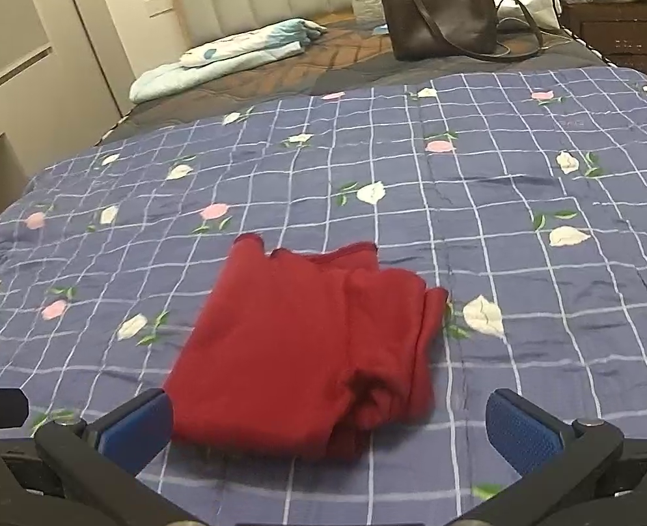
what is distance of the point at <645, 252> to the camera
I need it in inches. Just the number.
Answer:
18.9
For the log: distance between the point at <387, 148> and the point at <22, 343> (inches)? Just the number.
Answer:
26.0
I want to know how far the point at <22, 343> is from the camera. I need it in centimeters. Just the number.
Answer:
64.3
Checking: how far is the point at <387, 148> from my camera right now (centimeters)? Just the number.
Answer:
77.4
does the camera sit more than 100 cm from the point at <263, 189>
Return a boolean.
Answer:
false
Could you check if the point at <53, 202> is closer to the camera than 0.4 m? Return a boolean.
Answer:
false
